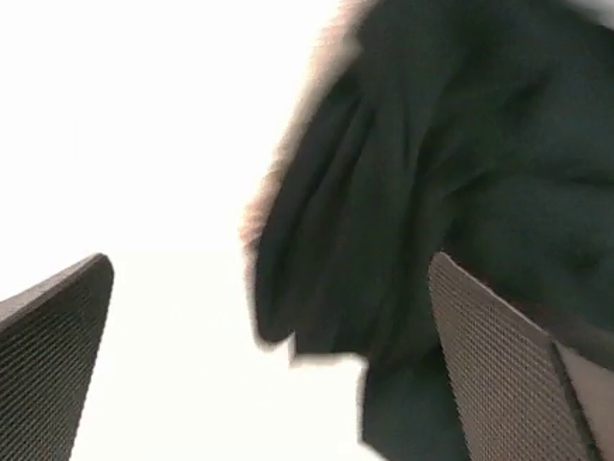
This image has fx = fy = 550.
Is the separation between the surface at (31, 315) and the camera under 60 millimeters?
a: Yes
b: No
b: No

The surface at (585, 127) — depth?
a: 475 millimeters
b: 309 millimeters
c: 730 millimeters
d: 1121 millimeters
b: 309 millimeters

Is the surface at (200, 48) more distant from the camera than 200 millimeters?
a: No
b: Yes
b: Yes

What's the depth of the surface at (405, 255) in this frame?
a: 481 millimeters
b: 315 millimeters
c: 136 millimeters
d: 207 millimeters
b: 315 millimeters

Compared with the surface at (474, 197), is the surface at (162, 346) closer to the camera?
a: No
b: Yes
a: No

How far into the scene is the surface at (139, 447), counting from the camera?
a: 874 millimeters
b: 456 millimeters
b: 456 millimeters

